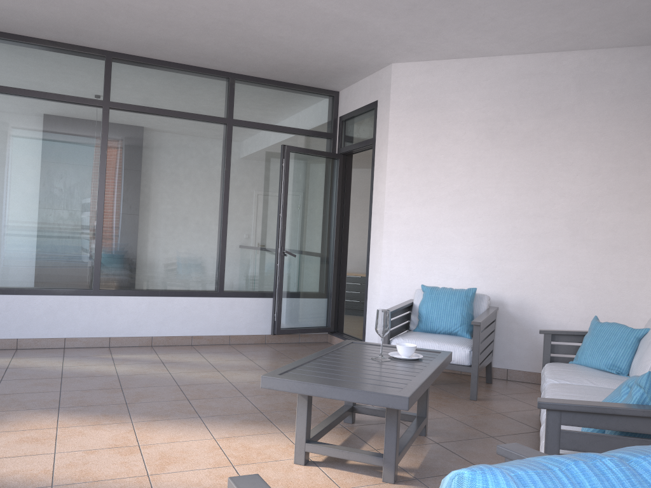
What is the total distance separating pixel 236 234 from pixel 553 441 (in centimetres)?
455

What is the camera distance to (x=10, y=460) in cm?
269

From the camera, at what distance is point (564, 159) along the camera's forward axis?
4.87m

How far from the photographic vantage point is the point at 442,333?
4.70 meters

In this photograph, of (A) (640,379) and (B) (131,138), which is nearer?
(A) (640,379)

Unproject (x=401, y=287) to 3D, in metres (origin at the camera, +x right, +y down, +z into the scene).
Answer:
(0.72, 0.41, 5.36)

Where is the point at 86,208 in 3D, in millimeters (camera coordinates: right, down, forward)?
(-2320, -343, 5480)

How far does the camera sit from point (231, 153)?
6024 mm

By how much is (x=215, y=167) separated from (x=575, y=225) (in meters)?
3.56

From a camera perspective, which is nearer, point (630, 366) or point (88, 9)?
point (630, 366)

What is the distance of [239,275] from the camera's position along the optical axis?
20.1 ft

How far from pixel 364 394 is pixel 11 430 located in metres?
2.02

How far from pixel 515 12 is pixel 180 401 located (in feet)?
12.1

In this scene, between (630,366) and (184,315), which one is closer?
(630,366)

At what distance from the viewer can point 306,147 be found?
6403 mm

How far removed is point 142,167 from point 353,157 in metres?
4.42

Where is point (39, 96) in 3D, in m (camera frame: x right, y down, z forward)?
(-2.67, -1.38, 5.28)

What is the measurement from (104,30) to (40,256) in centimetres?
217

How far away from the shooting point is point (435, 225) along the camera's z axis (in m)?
5.26

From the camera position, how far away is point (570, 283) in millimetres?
4829

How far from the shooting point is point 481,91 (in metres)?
5.14

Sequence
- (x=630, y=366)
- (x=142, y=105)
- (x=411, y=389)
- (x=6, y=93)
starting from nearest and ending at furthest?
(x=411, y=389)
(x=630, y=366)
(x=6, y=93)
(x=142, y=105)

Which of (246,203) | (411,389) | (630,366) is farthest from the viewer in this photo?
(246,203)
